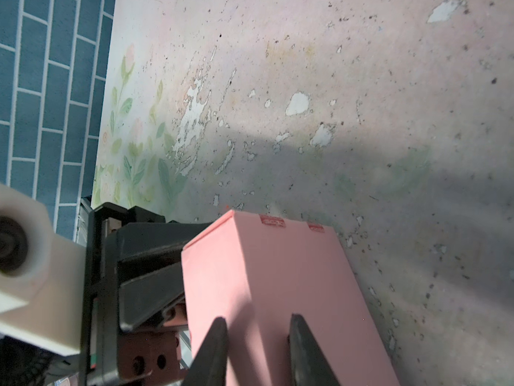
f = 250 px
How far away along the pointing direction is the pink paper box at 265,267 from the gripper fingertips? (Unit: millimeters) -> 19 millimeters
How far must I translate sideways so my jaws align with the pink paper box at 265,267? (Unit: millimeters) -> right 5 millimeters
